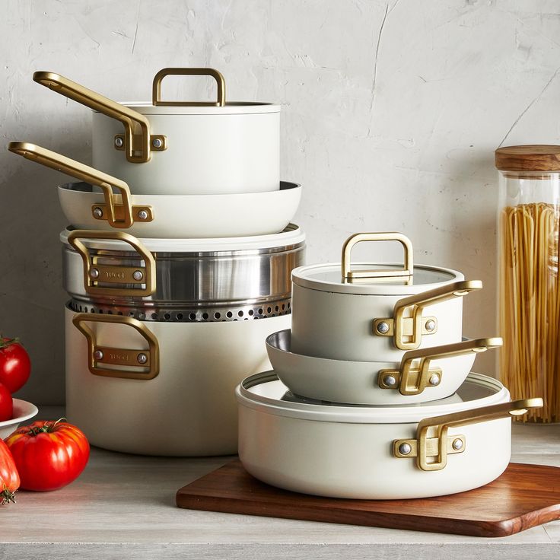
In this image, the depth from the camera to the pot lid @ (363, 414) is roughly 1.4 m.
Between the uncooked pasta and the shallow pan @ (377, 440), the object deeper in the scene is the uncooked pasta.
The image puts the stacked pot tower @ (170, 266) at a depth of 1.5 m.
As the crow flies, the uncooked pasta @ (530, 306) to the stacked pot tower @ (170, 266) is 0.4 m.
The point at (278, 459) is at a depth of 1.4 m.
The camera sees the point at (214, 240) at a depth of 1.6 m.
